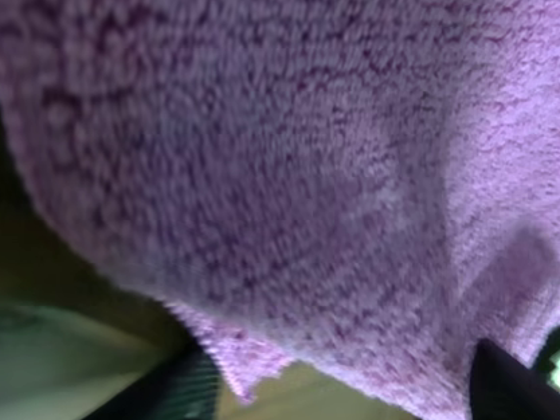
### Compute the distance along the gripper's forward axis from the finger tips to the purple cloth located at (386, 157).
1.5 centimeters ahead.

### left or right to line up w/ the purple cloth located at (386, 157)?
My answer: right.

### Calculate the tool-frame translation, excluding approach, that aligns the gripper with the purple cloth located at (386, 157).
The gripper should go 1.1 centimeters right and 4.1 centimeters up.

